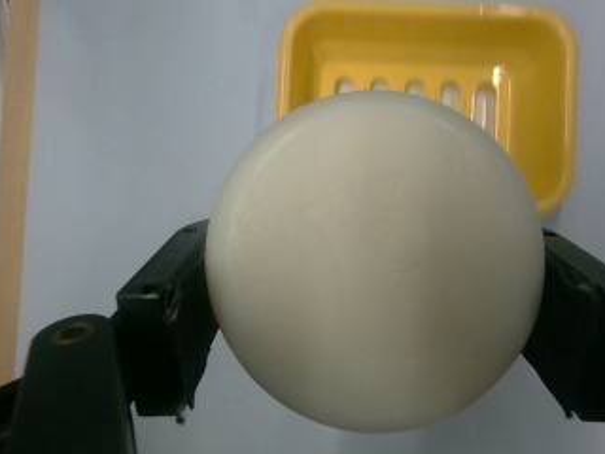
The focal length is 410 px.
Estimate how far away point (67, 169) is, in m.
0.22
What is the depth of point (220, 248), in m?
0.07
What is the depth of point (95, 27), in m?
0.22
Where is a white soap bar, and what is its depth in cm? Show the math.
Pixel: (375, 260)
Endpoints: (374, 93), (374, 430)
Span in pixels = 430 - 93 = 337 px
Actual span ≈ 5.7 cm
Distance from the camera = focal length * actual span / span in pixels = 410 * 5.7 / 337 = 6.9 cm
